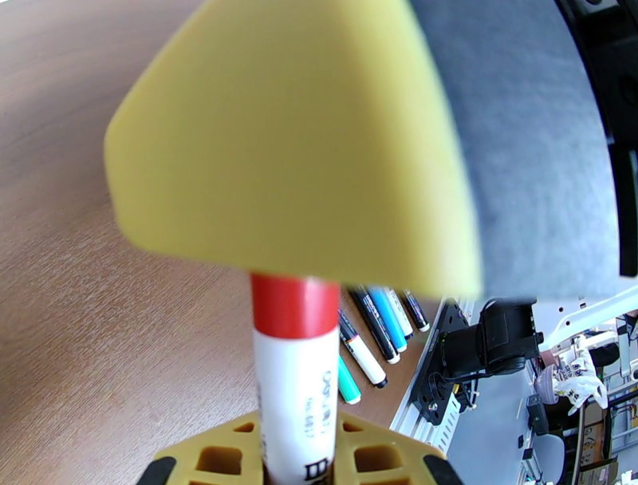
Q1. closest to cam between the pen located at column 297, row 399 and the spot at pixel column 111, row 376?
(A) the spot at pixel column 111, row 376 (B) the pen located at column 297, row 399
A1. (B)

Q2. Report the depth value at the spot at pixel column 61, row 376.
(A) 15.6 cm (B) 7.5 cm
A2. (A)

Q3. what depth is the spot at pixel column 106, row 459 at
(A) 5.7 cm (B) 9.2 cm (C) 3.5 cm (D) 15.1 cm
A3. (D)

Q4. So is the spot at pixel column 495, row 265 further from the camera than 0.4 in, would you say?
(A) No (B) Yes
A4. (B)

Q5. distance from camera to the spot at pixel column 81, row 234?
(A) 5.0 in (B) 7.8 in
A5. (B)

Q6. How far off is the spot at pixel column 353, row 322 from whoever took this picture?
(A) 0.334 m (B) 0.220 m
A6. (A)

